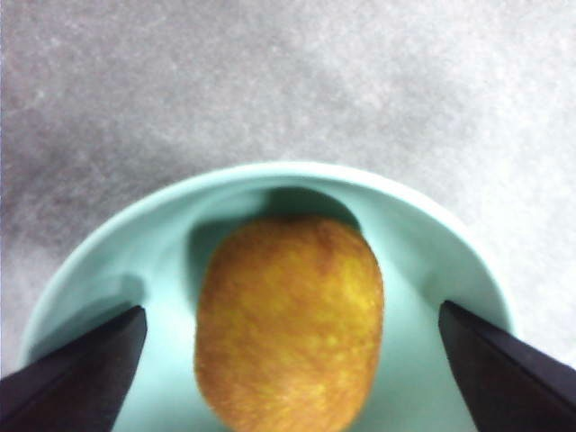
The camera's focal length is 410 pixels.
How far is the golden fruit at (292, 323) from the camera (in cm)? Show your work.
True size ~ 5.5 cm
Edge pixels: (196, 323), (382, 323)
Size in pixels = 382 - 196 = 186 px
Depth = focal length * true size / size in pixels = 410 * 5.5 / 186 = 12.1 cm
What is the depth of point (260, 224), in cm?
12.1
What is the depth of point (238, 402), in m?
0.113
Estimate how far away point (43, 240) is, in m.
0.143
